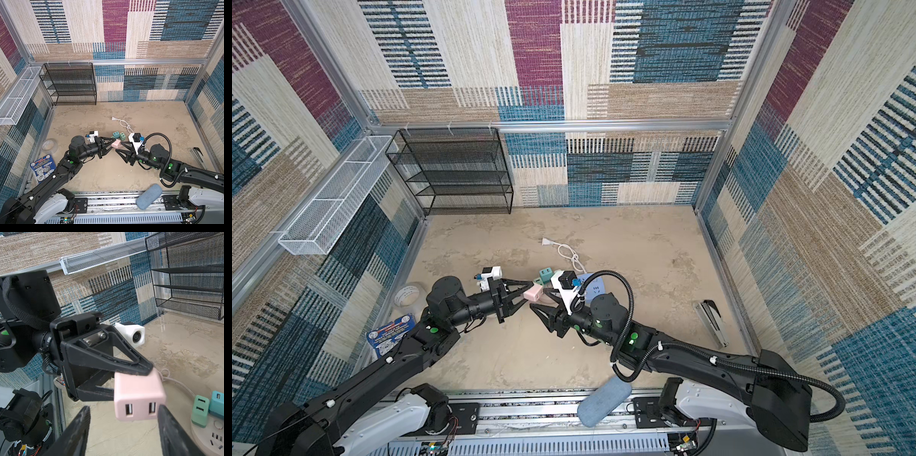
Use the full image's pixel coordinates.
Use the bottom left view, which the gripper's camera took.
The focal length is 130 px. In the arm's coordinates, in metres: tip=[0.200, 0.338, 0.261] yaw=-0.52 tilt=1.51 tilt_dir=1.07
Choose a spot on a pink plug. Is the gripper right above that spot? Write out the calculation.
Pink plug: pixel (138, 398)
Spot straight below the gripper: (122, 414)
Error right in the image ≈ 0.014 m
Error up in the image ≈ 0.004 m
Image right, in the arm's axes = (cos(yaw), sin(yaw)) = (cos(-0.52), sin(-0.52)) = (0.868, -0.497)
Image up, in the arm's axes = (-sin(yaw), cos(yaw)) = (0.497, 0.868)
Move = error right × image right + error up × image up = 0.014 × (0.868, -0.497) + 0.004 × (0.497, 0.868) = (0.014, -0.003) m
New position = tip + move = (0.200, 0.338) + (0.014, -0.003) = (0.214, 0.335) m
Distance to move = √(0.014² + (-0.003)²) = 0.014 m
Lined up (within 0.02 m)? 0.014 < 0.02, so yes
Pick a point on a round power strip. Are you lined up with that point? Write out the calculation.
Round power strip: pixel (215, 442)
Spot straight below the gripper: (122, 414)
Error right in the image ≈ 0.121 m
Error up in the image ≈ 0.058 m, after correcting for the viewing angle (in raw pixels, the point is below the landing spot)
Image right, in the arm's axes = (cos(yaw), sin(yaw)) = (cos(-0.52), sin(-0.52)) = (0.868, -0.497)
Image up, in the arm's axes = (-sin(yaw), cos(yaw)) = (0.497, 0.868)
Move = error right × image right + error up × image up = 0.121 × (0.868, -0.497) + 0.058 × (0.497, 0.868) = (0.134, -0.010) m
New position = tip + move = (0.200, 0.338) + (0.134, -0.010) = (0.334, 0.328) m
Distance to move = √(0.134² + (-0.010)²) = 0.134 m
Lined up (within 0.02 m)? 0.134 ≥ 0.02, so no
